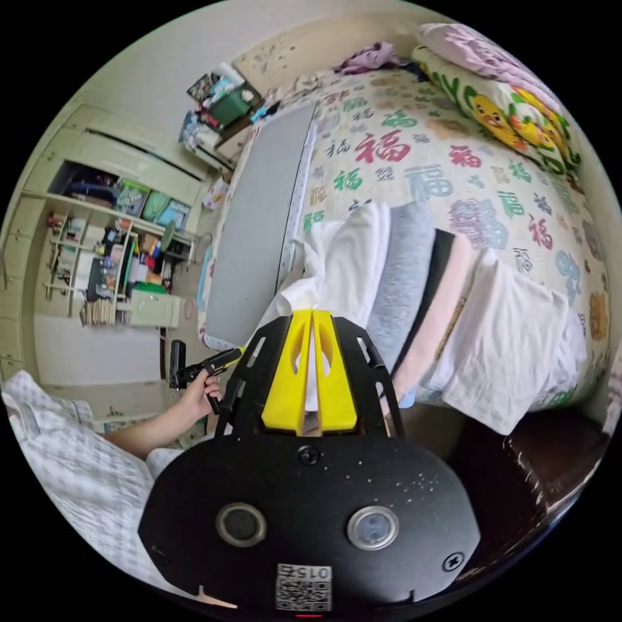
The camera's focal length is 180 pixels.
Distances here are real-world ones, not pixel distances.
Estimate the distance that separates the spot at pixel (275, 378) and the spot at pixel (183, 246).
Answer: around 312.6 centimetres
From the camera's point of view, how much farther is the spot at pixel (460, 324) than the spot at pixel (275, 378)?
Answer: around 34.3 centimetres
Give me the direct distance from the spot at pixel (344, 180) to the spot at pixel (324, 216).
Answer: around 18.8 centimetres
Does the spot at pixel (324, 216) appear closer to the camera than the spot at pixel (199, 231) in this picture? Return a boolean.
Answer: true
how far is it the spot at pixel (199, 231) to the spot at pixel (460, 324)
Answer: around 312.2 centimetres
